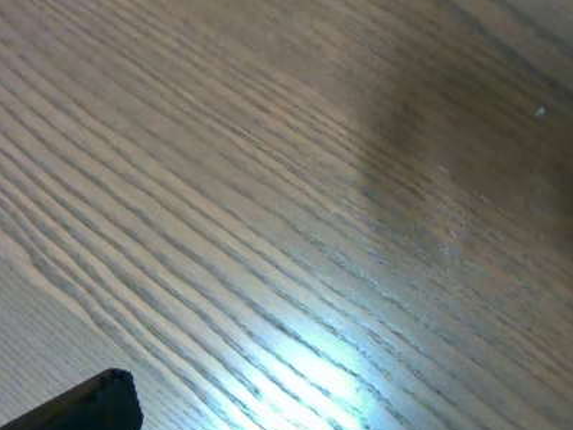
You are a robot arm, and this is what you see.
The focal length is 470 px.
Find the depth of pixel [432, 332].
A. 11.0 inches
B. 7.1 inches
B

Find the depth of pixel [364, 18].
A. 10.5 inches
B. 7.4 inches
B

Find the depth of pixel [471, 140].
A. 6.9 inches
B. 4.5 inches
A

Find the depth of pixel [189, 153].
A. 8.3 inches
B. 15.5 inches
A

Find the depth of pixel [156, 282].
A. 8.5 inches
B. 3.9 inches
A

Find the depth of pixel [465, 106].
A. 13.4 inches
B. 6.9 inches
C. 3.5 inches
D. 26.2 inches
B

